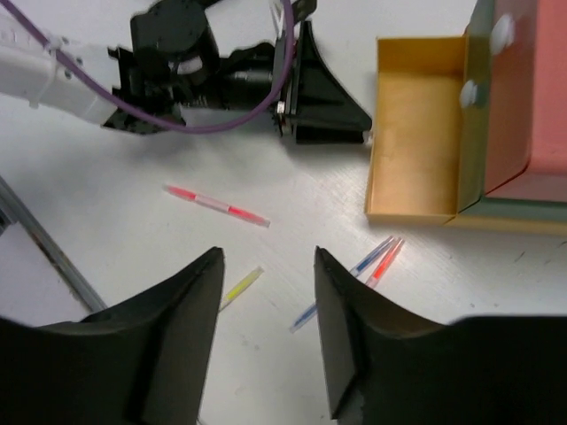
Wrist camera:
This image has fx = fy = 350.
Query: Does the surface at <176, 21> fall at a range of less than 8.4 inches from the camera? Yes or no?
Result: no
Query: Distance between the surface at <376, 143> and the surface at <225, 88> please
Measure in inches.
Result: It's about 7.1 inches.
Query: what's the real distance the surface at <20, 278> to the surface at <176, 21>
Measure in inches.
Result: About 16.7 inches, straight-line.
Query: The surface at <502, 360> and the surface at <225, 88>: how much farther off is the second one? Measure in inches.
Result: by 13.0 inches
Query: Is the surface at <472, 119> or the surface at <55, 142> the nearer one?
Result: The nearer one is the surface at <472, 119>.
